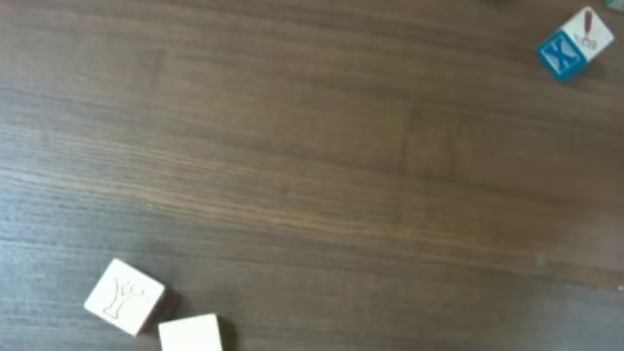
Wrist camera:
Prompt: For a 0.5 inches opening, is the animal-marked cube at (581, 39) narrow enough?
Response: No.

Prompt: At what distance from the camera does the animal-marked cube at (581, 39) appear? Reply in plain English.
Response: Depth: 13.1 inches.

